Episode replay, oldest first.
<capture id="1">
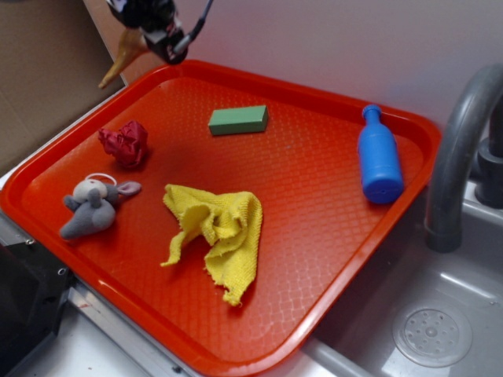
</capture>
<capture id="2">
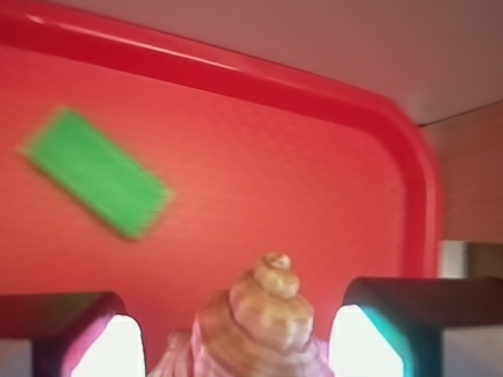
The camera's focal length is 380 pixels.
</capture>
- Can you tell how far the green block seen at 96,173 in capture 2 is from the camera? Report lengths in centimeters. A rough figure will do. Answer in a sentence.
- I'd estimate 16 cm.
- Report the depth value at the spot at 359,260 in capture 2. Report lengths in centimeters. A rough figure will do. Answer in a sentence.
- The camera is 23 cm from the spot at 359,260 in capture 2.
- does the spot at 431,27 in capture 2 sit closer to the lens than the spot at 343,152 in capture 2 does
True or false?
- True.
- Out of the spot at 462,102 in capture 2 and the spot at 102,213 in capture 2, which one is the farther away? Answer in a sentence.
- That's the spot at 462,102 in capture 2.
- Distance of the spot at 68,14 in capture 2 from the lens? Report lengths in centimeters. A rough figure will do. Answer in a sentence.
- I'd say 16 cm.
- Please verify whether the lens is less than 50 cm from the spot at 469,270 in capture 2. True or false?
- True.
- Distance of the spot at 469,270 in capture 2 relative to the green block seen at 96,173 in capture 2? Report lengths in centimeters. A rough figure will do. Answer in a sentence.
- I'd say 25 cm.
